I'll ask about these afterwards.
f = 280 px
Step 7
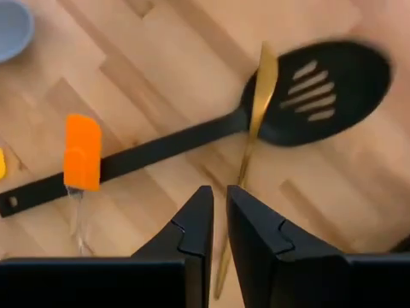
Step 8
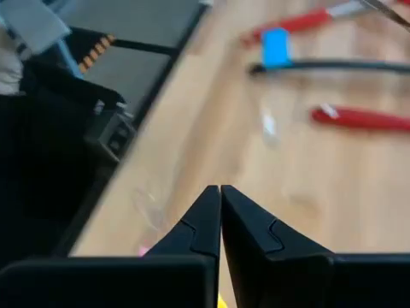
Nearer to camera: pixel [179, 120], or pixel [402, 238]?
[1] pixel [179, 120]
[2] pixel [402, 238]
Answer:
[2] pixel [402, 238]
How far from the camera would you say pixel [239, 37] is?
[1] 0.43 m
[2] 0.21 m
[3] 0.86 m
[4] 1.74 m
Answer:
[1] 0.43 m
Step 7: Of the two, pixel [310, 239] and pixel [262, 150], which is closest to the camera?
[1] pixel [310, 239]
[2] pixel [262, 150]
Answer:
[1] pixel [310, 239]
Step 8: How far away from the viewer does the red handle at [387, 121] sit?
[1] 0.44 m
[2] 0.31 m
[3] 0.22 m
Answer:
[2] 0.31 m
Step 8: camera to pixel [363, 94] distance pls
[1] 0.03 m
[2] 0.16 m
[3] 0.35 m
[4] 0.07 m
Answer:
[3] 0.35 m
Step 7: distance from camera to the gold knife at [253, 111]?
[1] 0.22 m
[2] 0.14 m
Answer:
[1] 0.22 m
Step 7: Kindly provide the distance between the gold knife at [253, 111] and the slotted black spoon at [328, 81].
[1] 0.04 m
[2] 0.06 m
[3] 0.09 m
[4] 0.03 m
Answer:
[2] 0.06 m
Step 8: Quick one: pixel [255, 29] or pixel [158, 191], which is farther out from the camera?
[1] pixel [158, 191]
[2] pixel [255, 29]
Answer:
[2] pixel [255, 29]
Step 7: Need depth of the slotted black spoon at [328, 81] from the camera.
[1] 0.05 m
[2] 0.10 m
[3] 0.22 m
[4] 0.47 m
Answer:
[3] 0.22 m
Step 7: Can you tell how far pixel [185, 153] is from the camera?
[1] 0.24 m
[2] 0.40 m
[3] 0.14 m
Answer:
[1] 0.24 m
